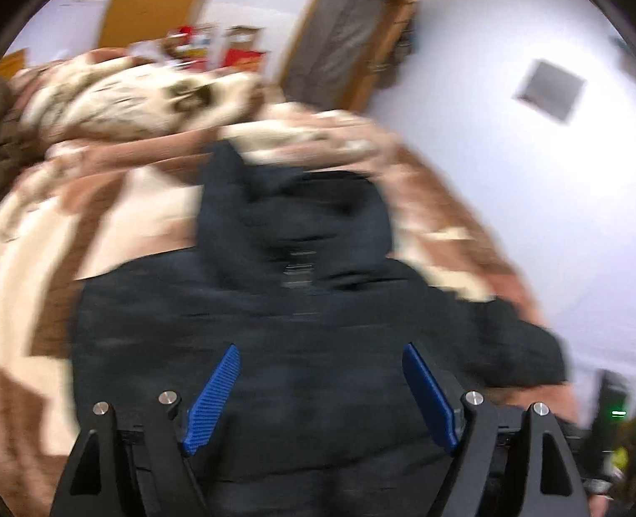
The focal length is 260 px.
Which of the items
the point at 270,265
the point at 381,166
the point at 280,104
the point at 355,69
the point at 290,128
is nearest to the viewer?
the point at 270,265

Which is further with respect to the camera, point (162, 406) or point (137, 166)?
point (137, 166)

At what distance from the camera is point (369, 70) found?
1.653 m

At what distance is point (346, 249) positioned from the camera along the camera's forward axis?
32.4 cm

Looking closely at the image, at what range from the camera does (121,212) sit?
0.962ft

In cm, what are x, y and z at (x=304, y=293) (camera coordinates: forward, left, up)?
(28.9, 1.6, -3.9)

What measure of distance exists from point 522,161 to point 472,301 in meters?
1.164

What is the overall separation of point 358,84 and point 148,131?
2.158 metres

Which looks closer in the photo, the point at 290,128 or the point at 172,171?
the point at 172,171

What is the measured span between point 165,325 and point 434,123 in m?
2.017

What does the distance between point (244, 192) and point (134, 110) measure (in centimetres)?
34.9

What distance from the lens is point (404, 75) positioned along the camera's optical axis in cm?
183.1

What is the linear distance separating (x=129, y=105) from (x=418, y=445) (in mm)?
712

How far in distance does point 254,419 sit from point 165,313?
112 mm

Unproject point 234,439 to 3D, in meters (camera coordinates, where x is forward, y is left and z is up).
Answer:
(0.148, 0.063, -0.132)

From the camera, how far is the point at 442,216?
2.064 feet

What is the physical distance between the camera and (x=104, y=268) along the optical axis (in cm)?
23.6

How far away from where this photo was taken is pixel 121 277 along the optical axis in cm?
18.3

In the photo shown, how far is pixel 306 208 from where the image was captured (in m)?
0.339

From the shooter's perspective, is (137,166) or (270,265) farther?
(137,166)

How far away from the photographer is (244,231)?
0.298 m

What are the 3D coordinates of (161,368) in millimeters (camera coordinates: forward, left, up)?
(160, 122, -84)

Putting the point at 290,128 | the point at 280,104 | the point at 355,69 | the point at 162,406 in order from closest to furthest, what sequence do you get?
the point at 162,406, the point at 290,128, the point at 280,104, the point at 355,69
